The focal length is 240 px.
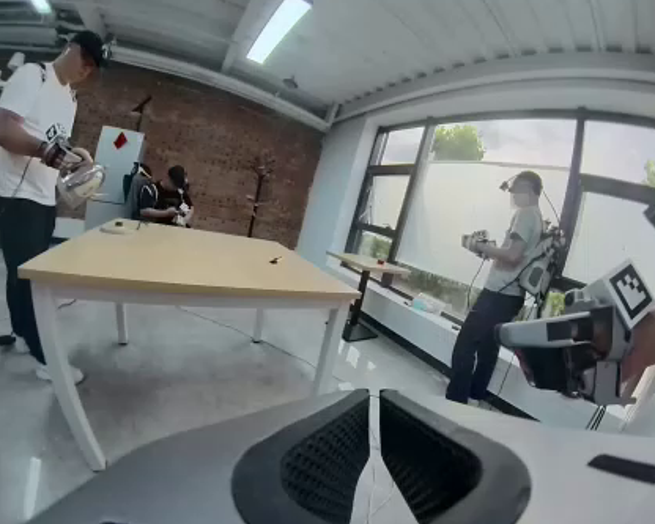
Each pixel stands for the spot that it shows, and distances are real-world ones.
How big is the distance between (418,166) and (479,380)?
237.1 centimetres

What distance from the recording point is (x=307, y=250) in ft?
12.634

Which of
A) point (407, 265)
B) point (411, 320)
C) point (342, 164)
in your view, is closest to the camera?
point (411, 320)

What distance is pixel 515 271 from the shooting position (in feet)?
3.518

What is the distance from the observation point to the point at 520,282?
1.056 metres

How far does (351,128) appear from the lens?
3349 mm

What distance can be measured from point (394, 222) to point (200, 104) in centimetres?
308.3

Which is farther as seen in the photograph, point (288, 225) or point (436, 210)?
point (288, 225)

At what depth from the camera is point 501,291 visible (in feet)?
3.651

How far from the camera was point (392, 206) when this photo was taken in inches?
116.78

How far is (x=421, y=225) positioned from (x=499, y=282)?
1.538 m

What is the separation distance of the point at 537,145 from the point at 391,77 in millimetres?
1881

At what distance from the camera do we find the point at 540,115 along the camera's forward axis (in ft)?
4.893

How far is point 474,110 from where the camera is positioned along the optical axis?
2.048 m

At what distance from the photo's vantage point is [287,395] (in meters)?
1.199

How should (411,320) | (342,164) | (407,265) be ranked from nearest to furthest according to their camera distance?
(411,320) < (407,265) < (342,164)

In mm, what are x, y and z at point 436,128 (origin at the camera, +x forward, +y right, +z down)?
(2502, 1266, -1658)

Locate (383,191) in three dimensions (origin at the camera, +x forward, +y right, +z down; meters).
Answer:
(3.117, 0.739, -0.975)

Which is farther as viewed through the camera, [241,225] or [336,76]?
[241,225]

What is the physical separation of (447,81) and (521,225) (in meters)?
1.919

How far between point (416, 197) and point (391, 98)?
132.9 centimetres

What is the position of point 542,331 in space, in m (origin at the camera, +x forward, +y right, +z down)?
(0.163, 0.201, 0.064)

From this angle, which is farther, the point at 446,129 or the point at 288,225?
the point at 288,225
